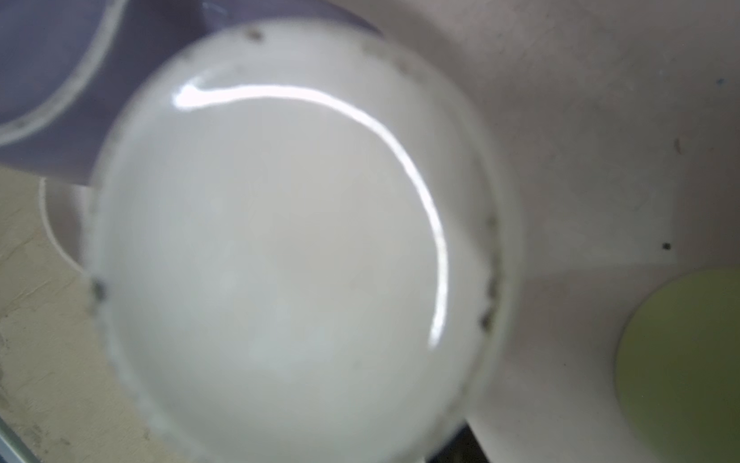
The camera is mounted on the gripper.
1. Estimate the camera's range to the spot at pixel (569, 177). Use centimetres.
11.9
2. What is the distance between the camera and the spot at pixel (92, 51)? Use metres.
0.058
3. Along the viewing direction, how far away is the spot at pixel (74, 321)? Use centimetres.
17.3
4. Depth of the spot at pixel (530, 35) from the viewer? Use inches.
4.7
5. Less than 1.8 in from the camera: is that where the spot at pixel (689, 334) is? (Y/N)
N
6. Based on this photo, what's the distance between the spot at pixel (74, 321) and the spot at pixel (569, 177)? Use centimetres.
25.5
